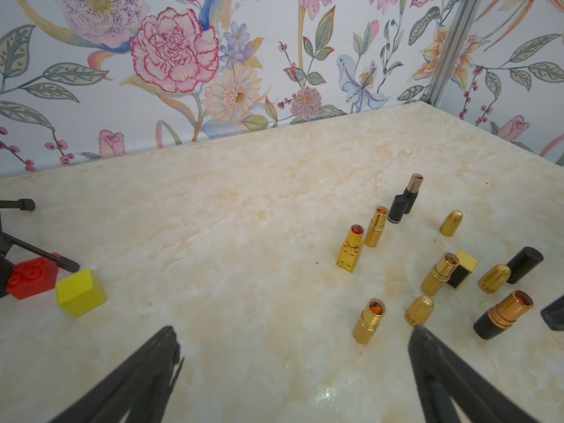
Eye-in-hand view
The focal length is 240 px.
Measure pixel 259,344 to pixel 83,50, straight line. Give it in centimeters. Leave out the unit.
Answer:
51.6
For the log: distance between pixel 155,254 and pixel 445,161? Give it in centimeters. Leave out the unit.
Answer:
56.9
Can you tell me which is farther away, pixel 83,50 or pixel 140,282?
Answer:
pixel 83,50
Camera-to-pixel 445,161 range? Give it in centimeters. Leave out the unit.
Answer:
49.4
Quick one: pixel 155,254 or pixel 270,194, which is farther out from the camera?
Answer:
pixel 270,194
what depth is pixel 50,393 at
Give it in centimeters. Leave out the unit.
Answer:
22.4
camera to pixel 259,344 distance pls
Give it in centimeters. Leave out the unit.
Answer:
24.9
